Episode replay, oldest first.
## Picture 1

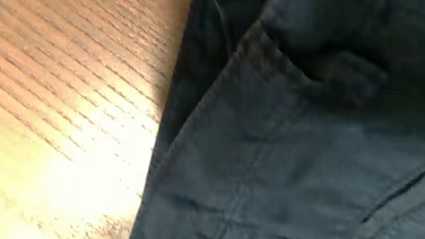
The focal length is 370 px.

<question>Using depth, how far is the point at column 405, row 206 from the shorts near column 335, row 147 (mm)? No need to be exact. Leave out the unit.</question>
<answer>46</answer>
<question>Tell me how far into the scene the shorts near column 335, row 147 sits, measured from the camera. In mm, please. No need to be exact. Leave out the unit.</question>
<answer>173</answer>
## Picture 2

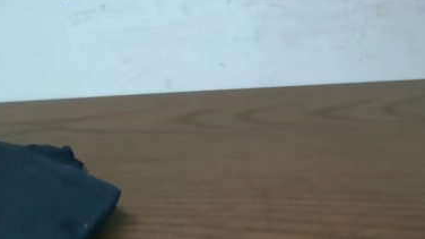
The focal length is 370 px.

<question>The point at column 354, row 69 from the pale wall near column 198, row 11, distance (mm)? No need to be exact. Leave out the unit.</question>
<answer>263</answer>
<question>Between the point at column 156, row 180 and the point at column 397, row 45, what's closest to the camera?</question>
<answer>point at column 156, row 180</answer>
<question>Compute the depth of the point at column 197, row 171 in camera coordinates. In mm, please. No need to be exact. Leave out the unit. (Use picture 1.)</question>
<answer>175</answer>
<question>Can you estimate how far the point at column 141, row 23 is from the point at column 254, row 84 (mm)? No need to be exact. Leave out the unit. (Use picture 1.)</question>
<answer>56</answer>
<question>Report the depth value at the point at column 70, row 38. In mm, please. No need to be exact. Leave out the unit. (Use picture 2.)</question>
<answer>575</answer>
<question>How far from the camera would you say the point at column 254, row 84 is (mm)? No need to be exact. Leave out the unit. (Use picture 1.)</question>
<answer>166</answer>
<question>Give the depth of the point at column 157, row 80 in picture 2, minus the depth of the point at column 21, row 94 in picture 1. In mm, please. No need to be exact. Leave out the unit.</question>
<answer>439</answer>
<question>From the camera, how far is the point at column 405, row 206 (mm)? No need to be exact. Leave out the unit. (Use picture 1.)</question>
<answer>179</answer>
